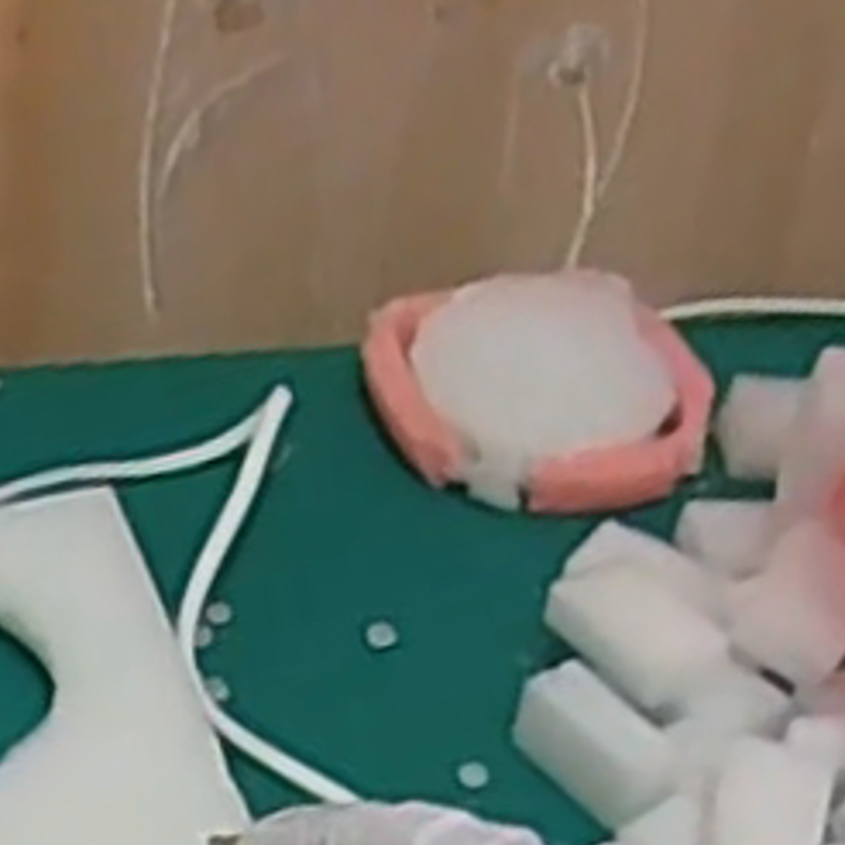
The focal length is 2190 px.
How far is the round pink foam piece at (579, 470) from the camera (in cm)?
65.9
